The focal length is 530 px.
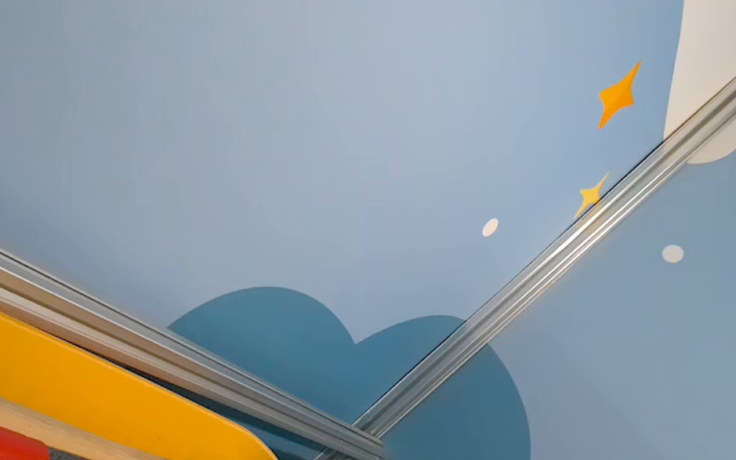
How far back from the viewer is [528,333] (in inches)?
29.21

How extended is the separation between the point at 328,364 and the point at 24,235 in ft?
1.177

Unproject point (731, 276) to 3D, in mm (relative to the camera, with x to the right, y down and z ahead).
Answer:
(456, 59, 680)

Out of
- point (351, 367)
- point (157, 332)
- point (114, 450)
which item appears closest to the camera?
point (114, 450)

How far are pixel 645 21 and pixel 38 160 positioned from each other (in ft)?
1.857

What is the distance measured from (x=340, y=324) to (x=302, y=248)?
0.130 m

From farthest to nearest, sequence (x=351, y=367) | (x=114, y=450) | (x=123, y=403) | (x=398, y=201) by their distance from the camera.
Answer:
1. (x=351, y=367)
2. (x=398, y=201)
3. (x=123, y=403)
4. (x=114, y=450)

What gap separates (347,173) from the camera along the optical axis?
490mm

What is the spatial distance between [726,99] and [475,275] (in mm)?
390

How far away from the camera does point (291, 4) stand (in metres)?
0.388

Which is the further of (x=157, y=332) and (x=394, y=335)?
(x=394, y=335)

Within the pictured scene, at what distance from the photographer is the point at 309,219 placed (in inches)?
19.39

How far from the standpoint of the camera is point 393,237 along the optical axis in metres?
0.570

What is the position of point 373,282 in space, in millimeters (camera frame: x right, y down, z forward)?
(5, 59, 590)

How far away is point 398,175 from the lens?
1.726 ft

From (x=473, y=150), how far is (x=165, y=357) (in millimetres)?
351

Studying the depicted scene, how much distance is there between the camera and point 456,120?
0.528 m

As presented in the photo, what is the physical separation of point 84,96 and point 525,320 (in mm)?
604

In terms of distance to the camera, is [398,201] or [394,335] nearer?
[398,201]

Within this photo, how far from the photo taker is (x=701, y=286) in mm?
688

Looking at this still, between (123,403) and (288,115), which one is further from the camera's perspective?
(288,115)

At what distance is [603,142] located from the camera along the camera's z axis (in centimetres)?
68.1

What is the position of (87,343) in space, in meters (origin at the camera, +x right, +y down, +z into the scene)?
(-0.204, 0.077, 0.368)
